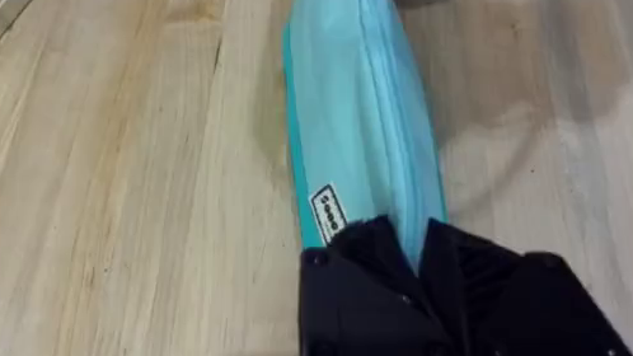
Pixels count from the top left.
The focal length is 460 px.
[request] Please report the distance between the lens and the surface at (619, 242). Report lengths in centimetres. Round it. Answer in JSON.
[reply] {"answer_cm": 27}
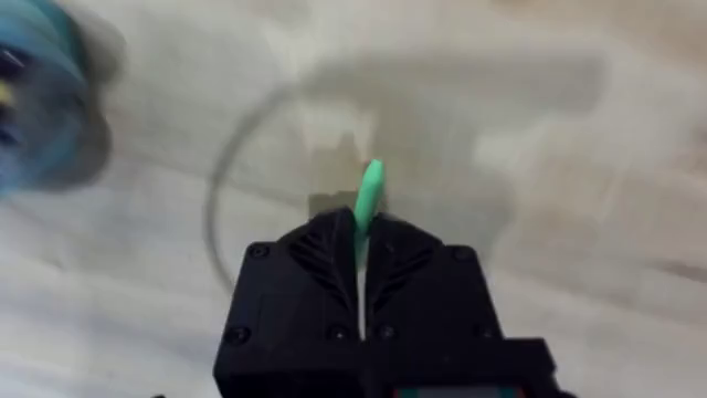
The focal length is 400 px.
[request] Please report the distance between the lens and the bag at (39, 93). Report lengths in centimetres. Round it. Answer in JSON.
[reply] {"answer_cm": 18}
